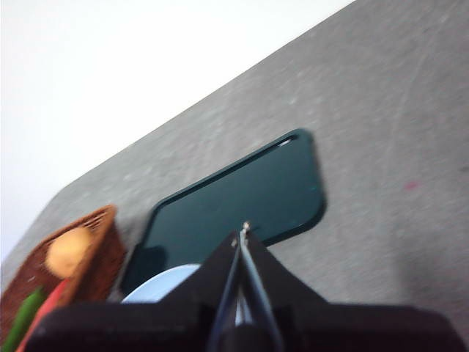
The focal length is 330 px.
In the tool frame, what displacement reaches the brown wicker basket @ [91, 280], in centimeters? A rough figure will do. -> 17cm left; 18cm down; 20cm forward
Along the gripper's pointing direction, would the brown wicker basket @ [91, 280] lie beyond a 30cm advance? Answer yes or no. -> no
